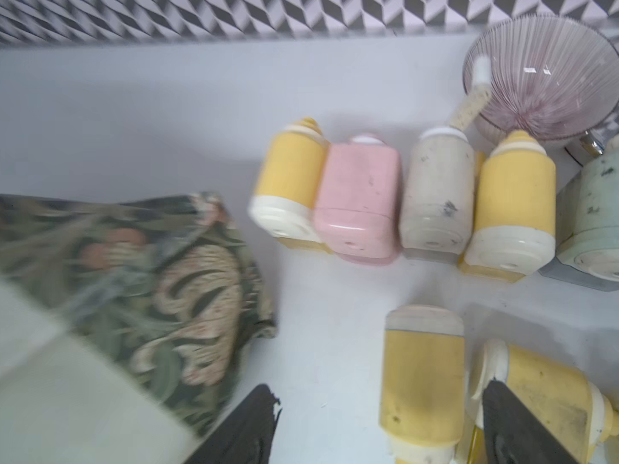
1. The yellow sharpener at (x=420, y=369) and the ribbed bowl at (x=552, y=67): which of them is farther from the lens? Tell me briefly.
The ribbed bowl is deeper.
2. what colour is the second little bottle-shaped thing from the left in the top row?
light pink
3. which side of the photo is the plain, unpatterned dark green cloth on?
the dark green cloth is on the left, but it isn't plain, it has a leafy pattern.
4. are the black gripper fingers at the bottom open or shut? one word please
open
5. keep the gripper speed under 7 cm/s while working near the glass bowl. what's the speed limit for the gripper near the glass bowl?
under 7 cm/s
